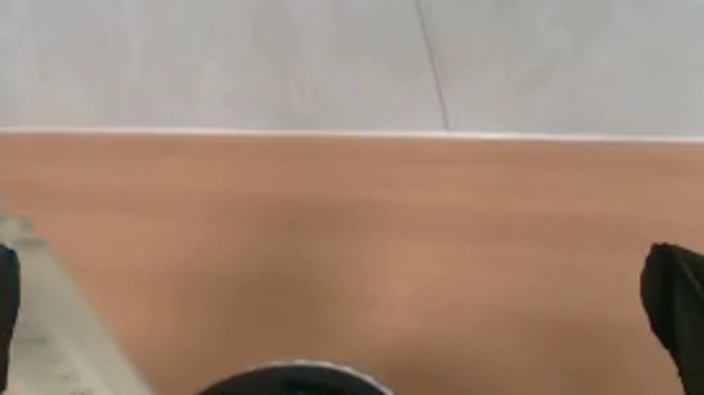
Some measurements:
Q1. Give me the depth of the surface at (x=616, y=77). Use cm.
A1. Around 69.1 centimeters.

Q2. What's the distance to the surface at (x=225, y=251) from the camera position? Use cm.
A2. Around 79.1 centimeters.

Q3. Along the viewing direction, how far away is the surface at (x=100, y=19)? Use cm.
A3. Around 86.9 centimeters.

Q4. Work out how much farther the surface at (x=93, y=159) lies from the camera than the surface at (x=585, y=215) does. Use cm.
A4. Around 32.1 centimeters.

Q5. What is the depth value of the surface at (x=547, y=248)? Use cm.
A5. Around 67.2 centimeters.

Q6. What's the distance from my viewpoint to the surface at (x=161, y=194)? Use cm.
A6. Around 90.9 centimeters.

